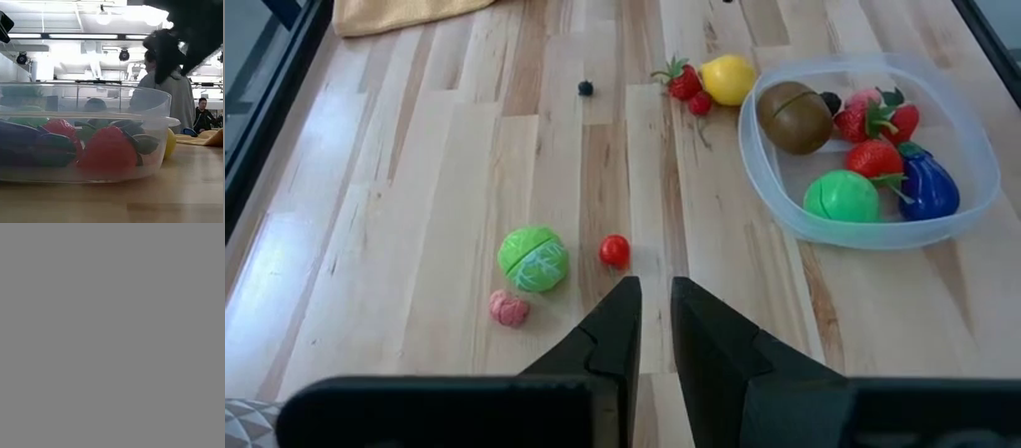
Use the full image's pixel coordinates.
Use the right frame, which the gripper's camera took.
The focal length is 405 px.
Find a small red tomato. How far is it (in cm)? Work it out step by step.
Pixel: (614, 250)
Edges: (614, 234), (614, 268)
Size in pixels = 268 - 234 = 34 px
Physical size ≈ 2.5 cm
Distance from the camera = focal length * physical size / size in pixels = 405 * 2.5 / 34 = 29.8 cm
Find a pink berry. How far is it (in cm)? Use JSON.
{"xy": [509, 309], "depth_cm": 28.7}
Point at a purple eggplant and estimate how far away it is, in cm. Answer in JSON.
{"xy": [929, 182], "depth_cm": 29.3}
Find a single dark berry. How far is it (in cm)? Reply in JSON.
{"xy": [584, 89], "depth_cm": 39.2}
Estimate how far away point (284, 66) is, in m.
0.425
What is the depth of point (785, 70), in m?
0.379
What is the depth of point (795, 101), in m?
0.316
